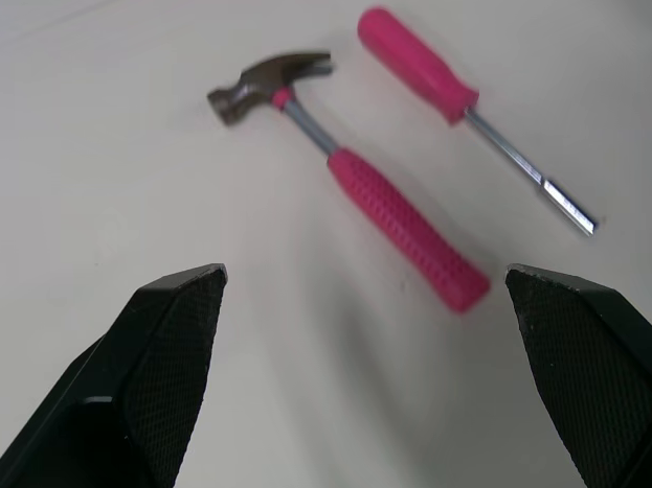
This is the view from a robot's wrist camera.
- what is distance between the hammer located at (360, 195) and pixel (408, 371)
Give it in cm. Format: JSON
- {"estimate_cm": 8.4}
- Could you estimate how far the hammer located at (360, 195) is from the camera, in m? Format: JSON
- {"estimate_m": 0.200}
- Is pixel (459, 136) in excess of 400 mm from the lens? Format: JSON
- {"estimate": false}
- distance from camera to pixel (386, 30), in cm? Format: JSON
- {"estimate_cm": 23.0}
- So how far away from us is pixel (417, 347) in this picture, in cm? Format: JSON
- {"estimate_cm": 18.1}
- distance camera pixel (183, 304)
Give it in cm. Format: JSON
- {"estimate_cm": 7.4}
